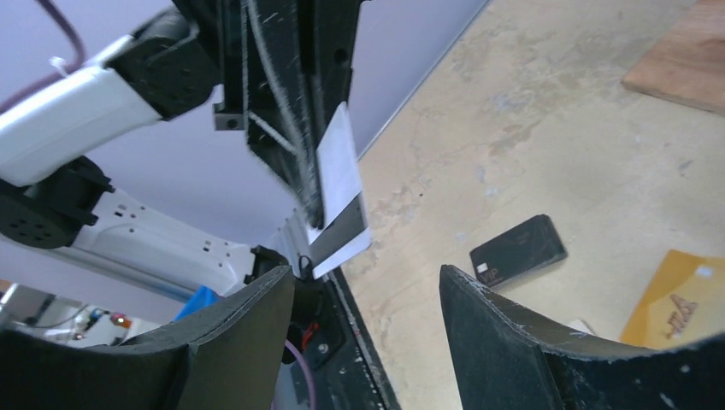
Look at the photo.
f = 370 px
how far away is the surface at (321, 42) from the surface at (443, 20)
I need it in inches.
roughly 26.8 inches
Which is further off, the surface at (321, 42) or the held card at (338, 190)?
the surface at (321, 42)
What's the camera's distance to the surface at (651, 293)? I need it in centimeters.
roughly 28.9 centimeters
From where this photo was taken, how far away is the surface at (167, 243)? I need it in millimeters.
roughly 444 millimeters
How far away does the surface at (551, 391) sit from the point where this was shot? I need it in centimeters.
roughly 5.6 centimeters
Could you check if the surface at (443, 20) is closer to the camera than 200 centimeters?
yes
